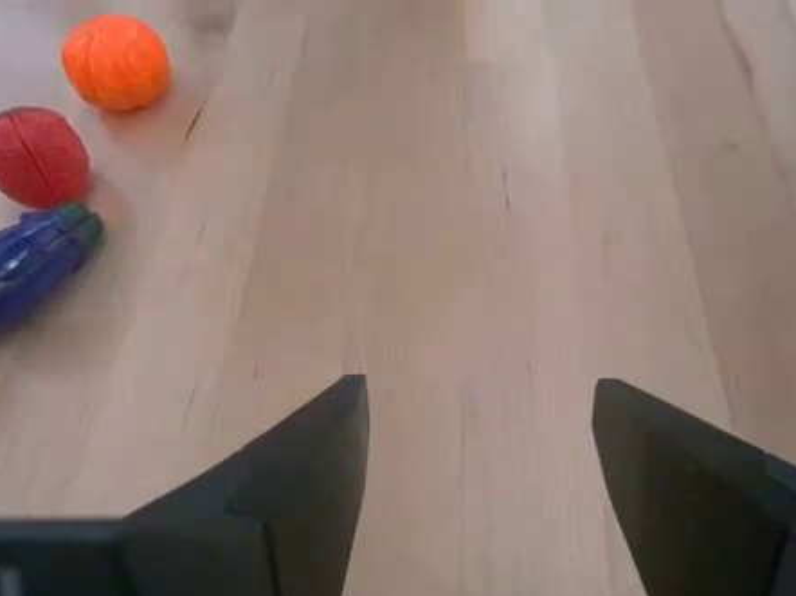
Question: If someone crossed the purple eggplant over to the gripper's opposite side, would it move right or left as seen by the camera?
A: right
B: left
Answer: A

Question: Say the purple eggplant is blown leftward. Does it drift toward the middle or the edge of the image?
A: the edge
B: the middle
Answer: A

